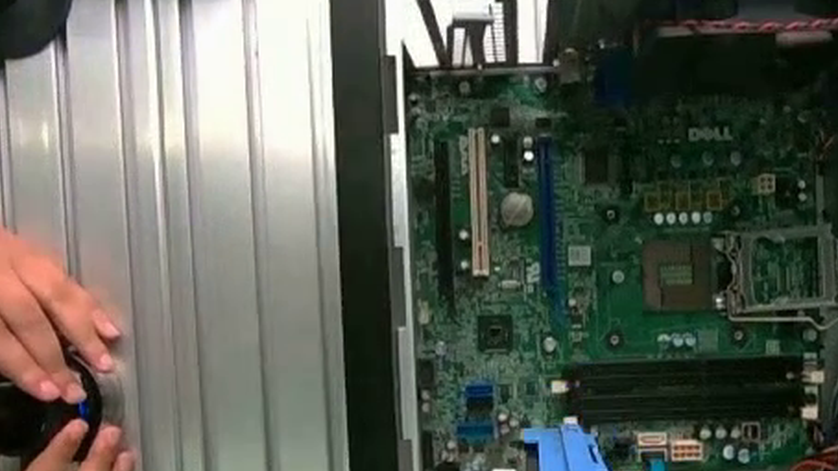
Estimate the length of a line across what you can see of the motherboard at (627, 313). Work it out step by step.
Real span ≈ 21.4 cm
Opposite edges: (623, 108), (631, 464)
Span in pixels = √((631 − 623)² + (464 − 108)²) = 356 px
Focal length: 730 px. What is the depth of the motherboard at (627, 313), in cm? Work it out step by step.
Depth = focal length × real span ÷ span in pixels = 730 × 21.4 ÷ 356 = 43.9 cm
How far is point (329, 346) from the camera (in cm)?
45.8
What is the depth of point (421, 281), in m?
0.439
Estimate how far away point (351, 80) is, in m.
0.280
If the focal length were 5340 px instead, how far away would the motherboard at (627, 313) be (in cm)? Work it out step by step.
Depth = focal length × real span ÷ span in pixels = 5340 × 21.4 ÷ 356 = 321.0 cm
